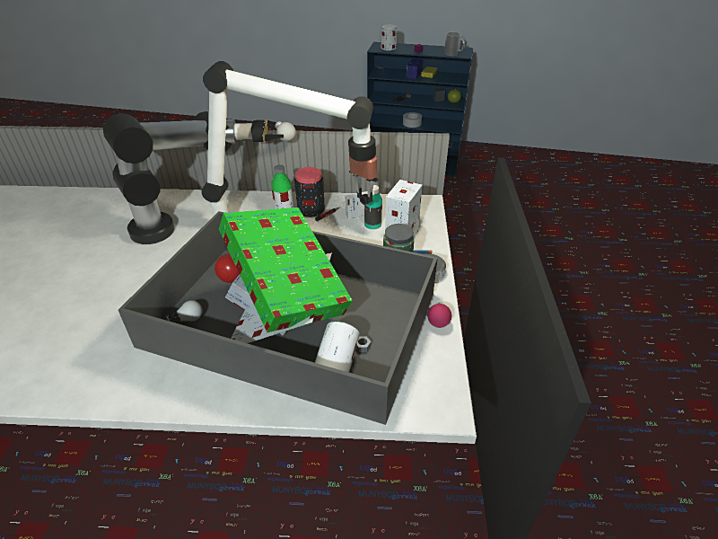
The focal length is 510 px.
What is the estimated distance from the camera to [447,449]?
5.826ft

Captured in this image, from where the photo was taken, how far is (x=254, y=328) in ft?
3.640

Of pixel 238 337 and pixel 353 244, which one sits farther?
pixel 353 244

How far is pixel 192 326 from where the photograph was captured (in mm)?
1204

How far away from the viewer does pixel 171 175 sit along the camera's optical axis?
1742 millimetres

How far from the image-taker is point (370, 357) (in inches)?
44.46

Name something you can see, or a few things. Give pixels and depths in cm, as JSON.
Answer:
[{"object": "ball", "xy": [439, 315], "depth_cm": 116.3}, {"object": "box", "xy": [404, 205], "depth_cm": 134.0}, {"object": "jar", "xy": [310, 191], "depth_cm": 149.4}, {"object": "bulb", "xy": [285, 130], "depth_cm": 153.3}]

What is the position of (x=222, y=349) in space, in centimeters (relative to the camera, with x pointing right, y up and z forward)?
(-27.8, -16.2, 103.5)

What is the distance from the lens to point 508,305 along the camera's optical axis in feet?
4.558

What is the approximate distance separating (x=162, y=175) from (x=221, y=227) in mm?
751

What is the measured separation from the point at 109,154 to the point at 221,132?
637 mm

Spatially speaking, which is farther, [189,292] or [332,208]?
[332,208]

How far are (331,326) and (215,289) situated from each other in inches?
15.40

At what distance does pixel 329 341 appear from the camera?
1.050m

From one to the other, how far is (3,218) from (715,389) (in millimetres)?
2577

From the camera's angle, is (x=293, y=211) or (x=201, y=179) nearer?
(x=293, y=211)

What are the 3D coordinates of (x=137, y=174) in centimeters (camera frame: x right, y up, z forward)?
(-57.9, 24.8, 133.1)

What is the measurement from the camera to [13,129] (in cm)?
166.1
